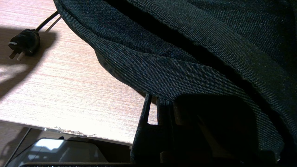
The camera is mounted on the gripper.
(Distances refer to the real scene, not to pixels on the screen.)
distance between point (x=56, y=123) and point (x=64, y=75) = 6.6 centimetres
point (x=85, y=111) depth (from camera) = 20.1 centimetres
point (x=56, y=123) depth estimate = 19.4 centimetres
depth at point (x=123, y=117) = 20.4 centimetres
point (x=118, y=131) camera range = 19.8 centimetres
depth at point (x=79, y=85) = 21.1 centimetres
